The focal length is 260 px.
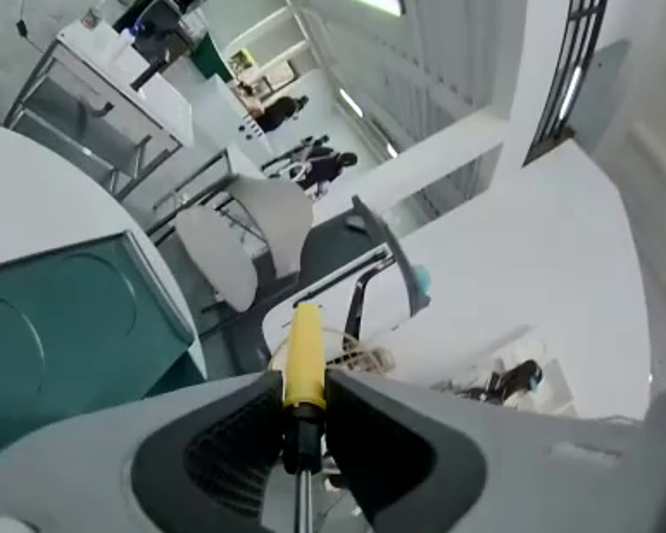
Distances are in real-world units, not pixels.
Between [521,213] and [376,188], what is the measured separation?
1.845 meters

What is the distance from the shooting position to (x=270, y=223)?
1198mm

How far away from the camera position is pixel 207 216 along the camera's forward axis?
3.233 ft

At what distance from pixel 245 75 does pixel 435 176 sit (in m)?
5.089

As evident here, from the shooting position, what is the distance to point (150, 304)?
0.224 metres

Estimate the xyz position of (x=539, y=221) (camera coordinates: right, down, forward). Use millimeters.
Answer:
(2239, -439, 2440)

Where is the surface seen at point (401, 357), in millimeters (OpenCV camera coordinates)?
(656, 878, 2437)

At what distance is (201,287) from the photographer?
1410 mm

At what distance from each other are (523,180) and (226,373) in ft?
11.224

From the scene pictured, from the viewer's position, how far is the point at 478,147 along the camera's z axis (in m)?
1.904

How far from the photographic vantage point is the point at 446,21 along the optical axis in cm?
177.0

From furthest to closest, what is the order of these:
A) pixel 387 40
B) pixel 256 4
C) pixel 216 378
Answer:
pixel 256 4 → pixel 387 40 → pixel 216 378

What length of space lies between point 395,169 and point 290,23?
5.141 metres

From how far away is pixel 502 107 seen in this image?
5.551ft

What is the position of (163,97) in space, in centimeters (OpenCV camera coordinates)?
(-78.2, -78.4, 91.3)

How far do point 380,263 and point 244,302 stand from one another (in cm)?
68.2

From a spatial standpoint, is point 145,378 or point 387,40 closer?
point 145,378

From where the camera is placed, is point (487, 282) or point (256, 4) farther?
point (256, 4)

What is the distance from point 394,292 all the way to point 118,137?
1652mm

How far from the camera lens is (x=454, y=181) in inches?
141.07

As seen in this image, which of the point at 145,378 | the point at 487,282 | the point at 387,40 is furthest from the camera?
the point at 387,40

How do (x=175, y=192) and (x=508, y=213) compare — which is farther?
(x=508, y=213)

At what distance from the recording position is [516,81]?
1.381m
